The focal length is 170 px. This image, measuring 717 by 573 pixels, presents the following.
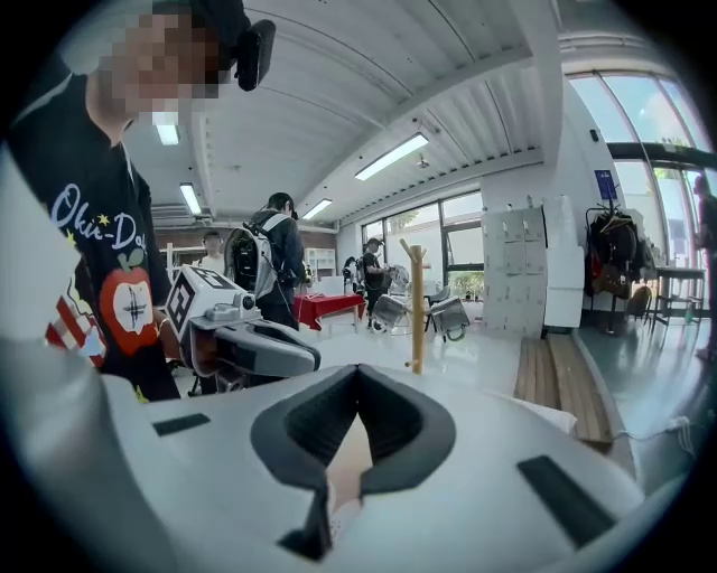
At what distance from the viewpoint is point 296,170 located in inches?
100.52

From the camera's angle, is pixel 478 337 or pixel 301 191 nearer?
pixel 478 337

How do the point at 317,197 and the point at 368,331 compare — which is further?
the point at 317,197

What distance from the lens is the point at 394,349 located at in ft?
7.415

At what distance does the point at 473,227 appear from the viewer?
288.5 centimetres

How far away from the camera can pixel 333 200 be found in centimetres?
405.1

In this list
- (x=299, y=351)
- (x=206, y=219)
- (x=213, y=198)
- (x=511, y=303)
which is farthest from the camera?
(x=206, y=219)

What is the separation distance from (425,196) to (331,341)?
3716 mm

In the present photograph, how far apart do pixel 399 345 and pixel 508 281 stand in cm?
185.6

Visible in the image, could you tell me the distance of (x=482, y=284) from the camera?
112.13 inches

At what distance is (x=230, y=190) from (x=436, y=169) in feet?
13.423

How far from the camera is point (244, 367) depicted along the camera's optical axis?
0.454 feet

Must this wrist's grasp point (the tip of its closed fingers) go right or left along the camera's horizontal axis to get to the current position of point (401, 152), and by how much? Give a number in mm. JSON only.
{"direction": "right", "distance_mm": 563}

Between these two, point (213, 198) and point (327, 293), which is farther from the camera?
point (213, 198)

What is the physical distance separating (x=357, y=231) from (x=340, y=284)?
333.8cm

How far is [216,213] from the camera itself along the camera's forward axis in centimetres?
344.7

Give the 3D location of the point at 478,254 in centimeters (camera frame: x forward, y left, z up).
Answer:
(287.1, -237.9, 56.5)

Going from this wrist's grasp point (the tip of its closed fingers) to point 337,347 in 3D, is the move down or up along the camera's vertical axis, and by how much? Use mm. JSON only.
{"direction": "down", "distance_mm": 210}

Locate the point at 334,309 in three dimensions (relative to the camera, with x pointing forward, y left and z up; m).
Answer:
(1.789, 0.246, -0.280)

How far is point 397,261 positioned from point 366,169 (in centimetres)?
272.2

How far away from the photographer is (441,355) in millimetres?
1937

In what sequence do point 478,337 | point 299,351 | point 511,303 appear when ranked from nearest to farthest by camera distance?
1. point 299,351
2. point 511,303
3. point 478,337

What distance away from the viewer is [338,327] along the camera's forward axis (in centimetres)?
322.1

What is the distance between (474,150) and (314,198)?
3.478 metres

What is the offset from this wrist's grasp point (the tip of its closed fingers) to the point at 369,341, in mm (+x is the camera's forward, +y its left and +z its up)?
(591, -57, -197)

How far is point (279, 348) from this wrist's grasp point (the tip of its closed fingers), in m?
0.075

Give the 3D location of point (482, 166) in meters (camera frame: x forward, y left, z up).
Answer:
(2.223, -2.212, 2.080)
